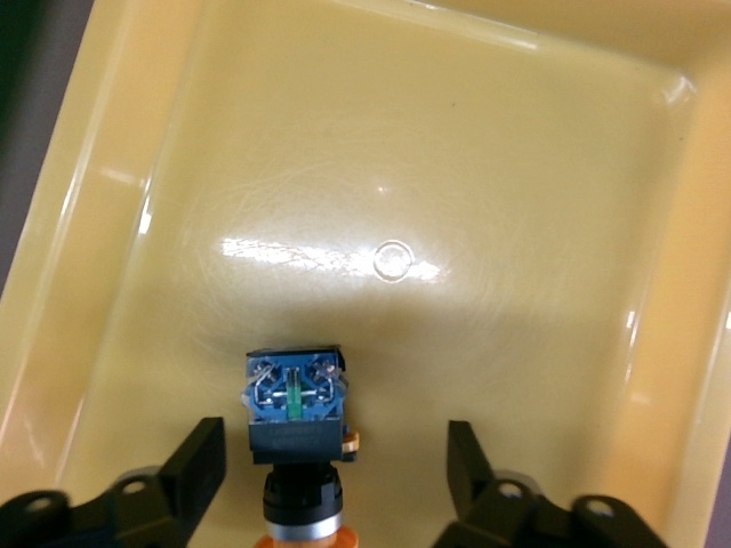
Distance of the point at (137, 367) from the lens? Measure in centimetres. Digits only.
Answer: 18.3
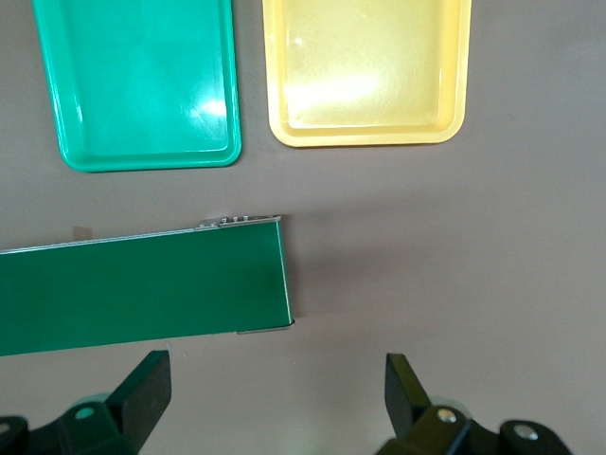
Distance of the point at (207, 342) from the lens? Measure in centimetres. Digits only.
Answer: 59.7
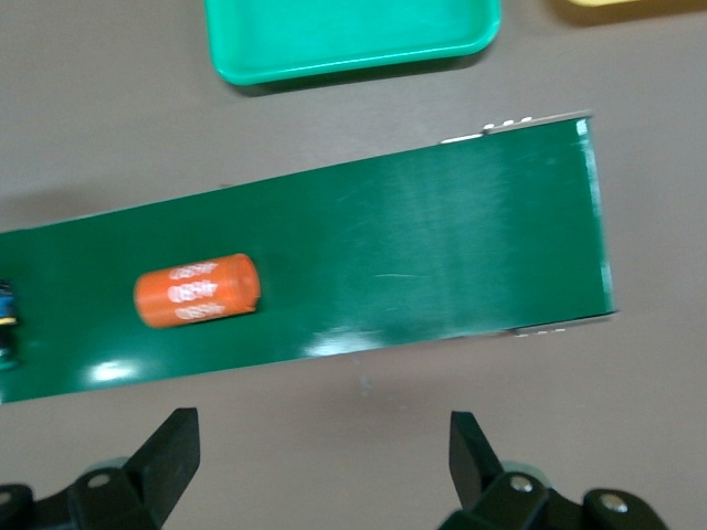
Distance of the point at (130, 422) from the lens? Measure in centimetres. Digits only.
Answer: 44.5
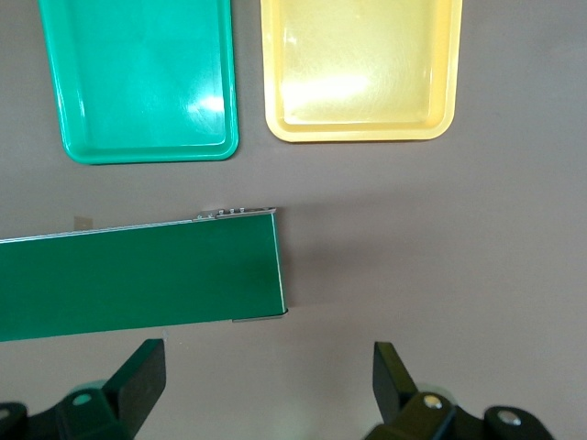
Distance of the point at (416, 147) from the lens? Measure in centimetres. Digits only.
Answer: 53.3
